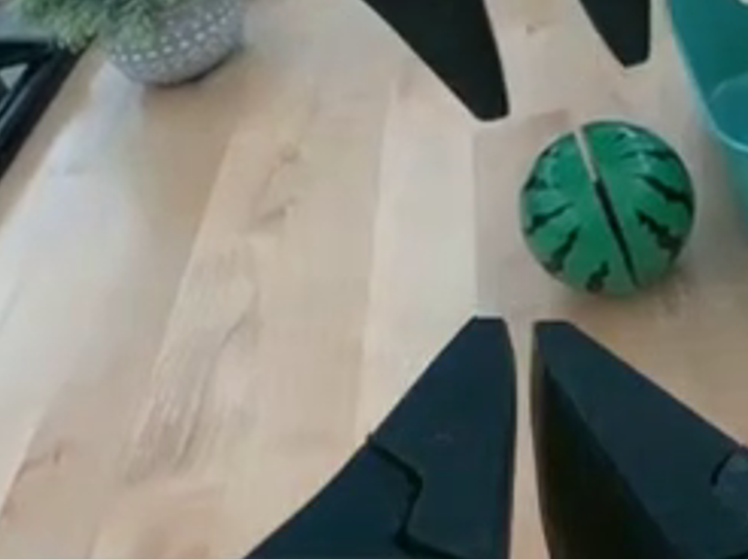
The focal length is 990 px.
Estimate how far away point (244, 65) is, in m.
0.636
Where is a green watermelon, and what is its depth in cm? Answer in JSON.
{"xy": [606, 208], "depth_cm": 33.5}
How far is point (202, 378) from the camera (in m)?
0.398
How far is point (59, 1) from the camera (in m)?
0.576
